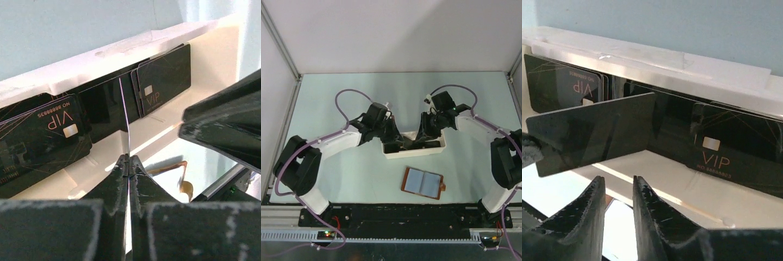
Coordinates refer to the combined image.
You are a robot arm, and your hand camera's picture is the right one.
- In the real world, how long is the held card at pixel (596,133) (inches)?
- I'd put the held card at pixel (596,133) at 3.1 inches.
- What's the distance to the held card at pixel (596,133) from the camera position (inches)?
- Somewhere near 7.3 inches.
